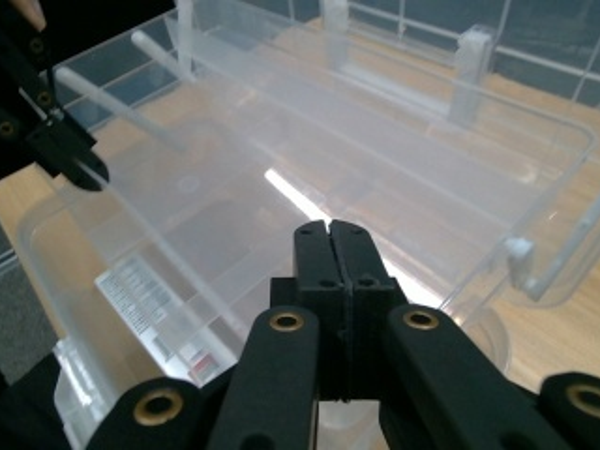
Question: Length of the straight line joining the surface at (x=132, y=304) and the surface at (x=302, y=340), in centimeters? Roughly is fine. Leave out the unit.
Answer: 23

Question: Out of the surface at (x=132, y=304) and the surface at (x=45, y=240), which is closer in?
Answer: surface at (x=132, y=304)

Question: I'd like to know the distance between the surface at (x=415, y=345) and the surface at (x=44, y=302). Answer in centimeters. Roughly is fine. Leave out the unit.
Answer: 42

Question: Which is further into the scene, the surface at (x=119, y=302) or the surface at (x=302, y=340)?
Answer: surface at (x=119, y=302)

Question: i need the depth for the surface at (x=415, y=345)
Answer in centimeters. Roughly is fine. Leave out the unit.
Answer: 7

Question: Can you tell how far the surface at (x=44, y=302) is from the camera, in centimeters? Roughly is fine. Leave out the unit.
Answer: 38

Question: If I'm looking through this camera, how far away is the surface at (x=366, y=242), in centimeters? Roughly is fine. Leave out the unit.
Answer: 10

